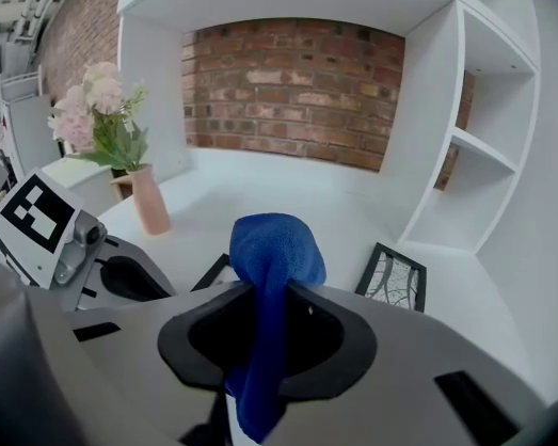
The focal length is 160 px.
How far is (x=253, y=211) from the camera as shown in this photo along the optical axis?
371 mm

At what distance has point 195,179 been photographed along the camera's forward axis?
1.584 feet

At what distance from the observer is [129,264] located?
13.4 cm

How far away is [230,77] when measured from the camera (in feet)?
1.338

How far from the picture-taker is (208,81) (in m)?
0.421

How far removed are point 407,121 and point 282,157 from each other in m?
0.368

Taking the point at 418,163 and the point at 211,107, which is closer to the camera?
the point at 418,163

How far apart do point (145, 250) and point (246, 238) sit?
0.824 feet

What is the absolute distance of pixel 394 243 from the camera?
320 millimetres

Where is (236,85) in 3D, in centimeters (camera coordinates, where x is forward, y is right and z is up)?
(42.5, -14.4, 46.9)

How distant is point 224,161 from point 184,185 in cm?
16.8

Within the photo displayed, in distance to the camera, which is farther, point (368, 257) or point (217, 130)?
point (217, 130)

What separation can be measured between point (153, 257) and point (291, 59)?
2.093ft

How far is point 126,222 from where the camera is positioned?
285 millimetres

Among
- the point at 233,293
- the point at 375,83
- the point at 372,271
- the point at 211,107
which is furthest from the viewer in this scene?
the point at 211,107

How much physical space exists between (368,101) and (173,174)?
28.16 inches

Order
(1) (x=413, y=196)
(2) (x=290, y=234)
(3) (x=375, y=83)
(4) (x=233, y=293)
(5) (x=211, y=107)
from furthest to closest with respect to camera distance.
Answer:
1. (5) (x=211, y=107)
2. (3) (x=375, y=83)
3. (1) (x=413, y=196)
4. (2) (x=290, y=234)
5. (4) (x=233, y=293)

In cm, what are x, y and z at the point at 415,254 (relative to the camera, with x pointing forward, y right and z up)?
(28.8, 29.0, -7.4)

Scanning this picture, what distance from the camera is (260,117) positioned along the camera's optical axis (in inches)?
19.13

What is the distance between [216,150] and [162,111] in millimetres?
226

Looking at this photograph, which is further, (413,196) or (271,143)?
(271,143)

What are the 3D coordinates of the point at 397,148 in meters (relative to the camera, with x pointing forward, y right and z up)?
(0.341, 0.313, 0.184)

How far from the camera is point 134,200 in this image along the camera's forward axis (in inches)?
8.94
